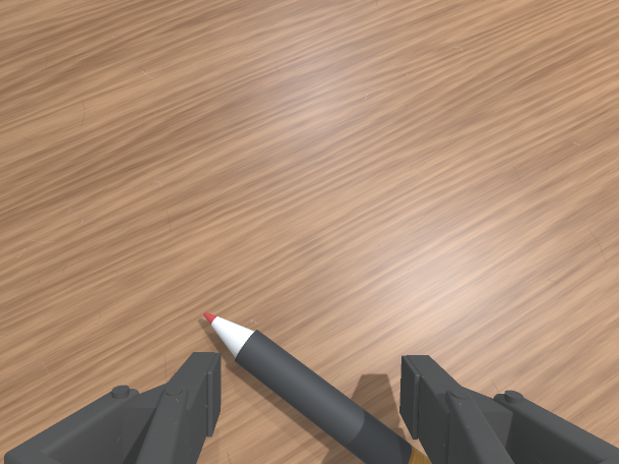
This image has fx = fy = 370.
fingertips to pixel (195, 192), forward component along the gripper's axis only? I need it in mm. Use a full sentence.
The along-axis distance from the fingertips to pixel (195, 192) works out to 58 millimetres.

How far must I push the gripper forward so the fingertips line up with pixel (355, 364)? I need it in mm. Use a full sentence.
Depth-wise, along the approach, pixel (355, 364) lies in front of the fingers by 22 millimetres.

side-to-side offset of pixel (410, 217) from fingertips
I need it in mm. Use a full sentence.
Compared with the fingertips, pixel (410, 217) sits off to the side by 52 millimetres right.

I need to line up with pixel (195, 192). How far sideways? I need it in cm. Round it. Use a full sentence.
Relative to the jaws, the side-to-side position of pixel (195, 192) is 6 centimetres left.

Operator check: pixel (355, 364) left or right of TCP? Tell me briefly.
Relative to my fingers, pixel (355, 364) is on my right.

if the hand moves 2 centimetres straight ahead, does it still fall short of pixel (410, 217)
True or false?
true

